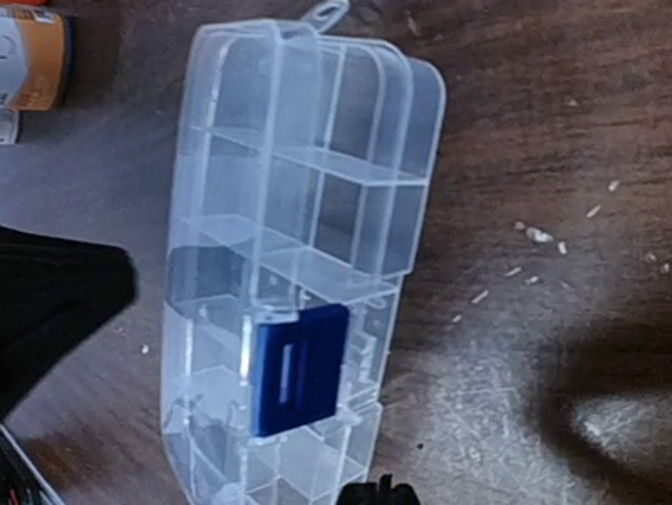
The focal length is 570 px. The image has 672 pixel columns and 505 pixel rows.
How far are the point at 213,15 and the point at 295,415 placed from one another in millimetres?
128

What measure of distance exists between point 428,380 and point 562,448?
3.4 cm

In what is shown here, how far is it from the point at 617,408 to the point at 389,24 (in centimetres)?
9.3

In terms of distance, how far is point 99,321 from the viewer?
0.542 feet

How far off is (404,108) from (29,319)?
11.8cm

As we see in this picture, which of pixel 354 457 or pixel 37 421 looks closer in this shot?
pixel 354 457

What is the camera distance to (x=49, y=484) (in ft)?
1.266

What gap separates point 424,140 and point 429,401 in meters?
0.057

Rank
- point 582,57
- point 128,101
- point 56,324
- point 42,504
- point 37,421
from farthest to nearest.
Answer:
point 42,504 > point 37,421 > point 128,101 > point 56,324 > point 582,57

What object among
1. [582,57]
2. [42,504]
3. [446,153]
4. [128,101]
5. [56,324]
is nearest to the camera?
[582,57]

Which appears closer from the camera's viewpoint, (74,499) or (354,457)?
(354,457)

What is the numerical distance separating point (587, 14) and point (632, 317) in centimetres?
5.5

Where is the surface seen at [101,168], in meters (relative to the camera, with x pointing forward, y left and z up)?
(0.236, 0.104, 0.035)

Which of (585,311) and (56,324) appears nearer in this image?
(585,311)

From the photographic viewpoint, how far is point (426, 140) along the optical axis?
0.113 m

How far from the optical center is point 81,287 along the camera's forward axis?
0.505 ft

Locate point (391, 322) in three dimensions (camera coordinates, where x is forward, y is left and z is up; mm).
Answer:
(126, -12, -16)

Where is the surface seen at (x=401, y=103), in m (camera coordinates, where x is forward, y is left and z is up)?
(0.110, -0.013, 0.030)

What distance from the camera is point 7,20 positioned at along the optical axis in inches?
9.09

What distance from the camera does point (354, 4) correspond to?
0.127 meters

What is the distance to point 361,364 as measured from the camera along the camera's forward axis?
12.5 cm

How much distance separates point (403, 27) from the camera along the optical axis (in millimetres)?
118

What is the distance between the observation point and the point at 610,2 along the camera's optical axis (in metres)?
0.085
